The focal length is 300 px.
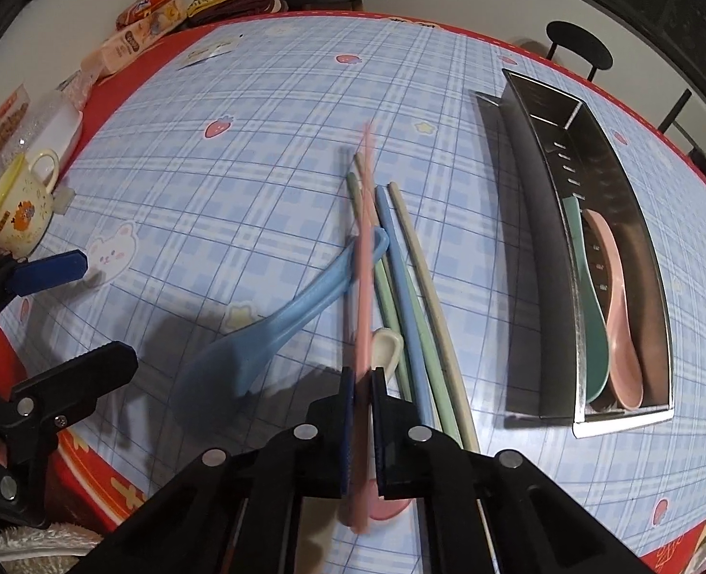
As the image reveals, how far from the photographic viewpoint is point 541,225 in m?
0.151

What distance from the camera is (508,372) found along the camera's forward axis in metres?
0.136

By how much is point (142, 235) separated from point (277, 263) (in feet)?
0.371

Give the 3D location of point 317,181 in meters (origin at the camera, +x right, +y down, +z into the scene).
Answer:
(-0.023, -0.068, 0.183)

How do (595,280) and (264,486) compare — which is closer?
(264,486)

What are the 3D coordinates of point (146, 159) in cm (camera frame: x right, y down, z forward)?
(-18.9, -11.9, 20.5)

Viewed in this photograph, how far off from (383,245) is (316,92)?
17.5 centimetres

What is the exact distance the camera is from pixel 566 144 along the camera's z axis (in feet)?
0.677

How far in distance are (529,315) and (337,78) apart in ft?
0.854

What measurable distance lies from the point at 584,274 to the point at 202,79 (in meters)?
0.413

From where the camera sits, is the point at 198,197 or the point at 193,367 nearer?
the point at 193,367

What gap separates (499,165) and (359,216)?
118 mm

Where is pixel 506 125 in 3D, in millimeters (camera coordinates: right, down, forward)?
(132, -141, 205)

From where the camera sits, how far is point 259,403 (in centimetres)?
13.4

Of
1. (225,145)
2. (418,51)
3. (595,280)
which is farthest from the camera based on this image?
(418,51)

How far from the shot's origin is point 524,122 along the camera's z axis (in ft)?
0.534

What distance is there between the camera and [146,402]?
13.2 cm

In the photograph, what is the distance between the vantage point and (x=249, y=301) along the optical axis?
0.153 metres

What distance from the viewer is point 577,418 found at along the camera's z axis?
0.290 ft

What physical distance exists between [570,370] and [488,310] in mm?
57

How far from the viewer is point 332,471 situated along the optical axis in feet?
0.215

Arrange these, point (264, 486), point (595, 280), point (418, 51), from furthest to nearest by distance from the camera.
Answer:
point (418, 51), point (595, 280), point (264, 486)

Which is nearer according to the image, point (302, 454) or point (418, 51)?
point (302, 454)
